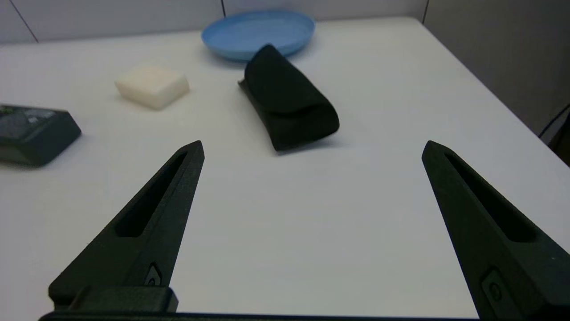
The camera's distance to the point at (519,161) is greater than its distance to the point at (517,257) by 19.7 cm.
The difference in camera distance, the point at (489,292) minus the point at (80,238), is -15.3 cm.
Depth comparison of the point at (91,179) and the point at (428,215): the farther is the point at (91,179).
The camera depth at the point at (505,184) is 24.8 cm.
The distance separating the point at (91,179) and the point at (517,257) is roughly 33.0 cm.
